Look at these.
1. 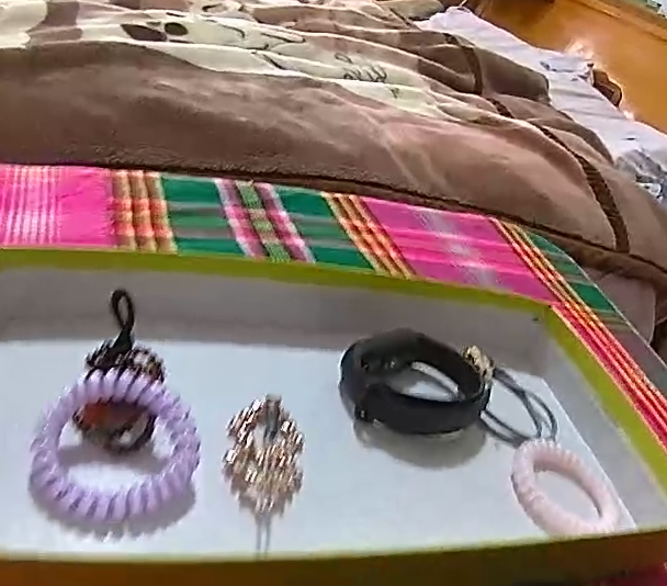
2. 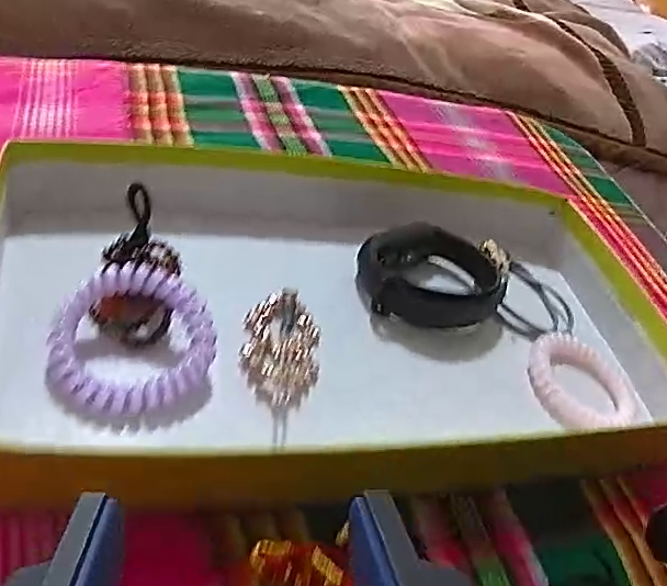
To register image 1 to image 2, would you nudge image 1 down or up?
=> Up.
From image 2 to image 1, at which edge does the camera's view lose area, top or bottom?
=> Bottom.
